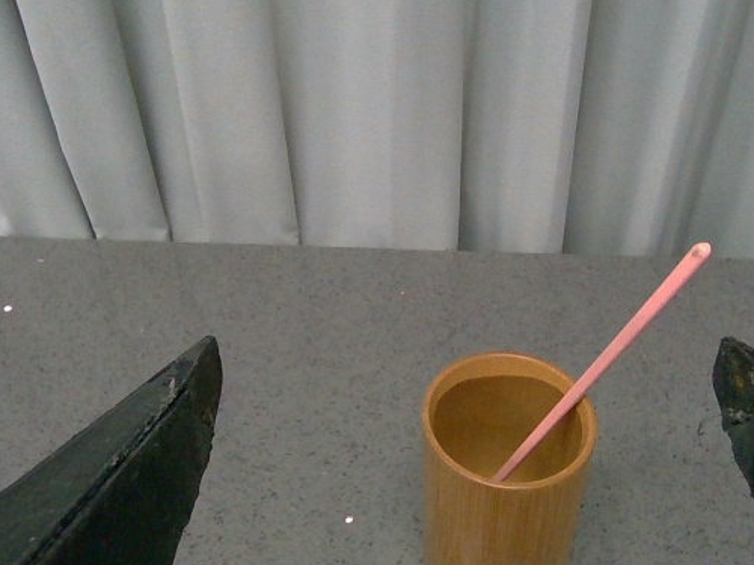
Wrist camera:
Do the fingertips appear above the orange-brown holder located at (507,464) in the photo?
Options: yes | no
yes
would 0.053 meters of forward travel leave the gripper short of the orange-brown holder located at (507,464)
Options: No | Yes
Yes
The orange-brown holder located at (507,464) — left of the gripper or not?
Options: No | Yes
No
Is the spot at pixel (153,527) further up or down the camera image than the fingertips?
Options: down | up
down
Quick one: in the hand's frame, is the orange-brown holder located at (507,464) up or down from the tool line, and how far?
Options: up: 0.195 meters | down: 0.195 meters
down: 0.195 meters
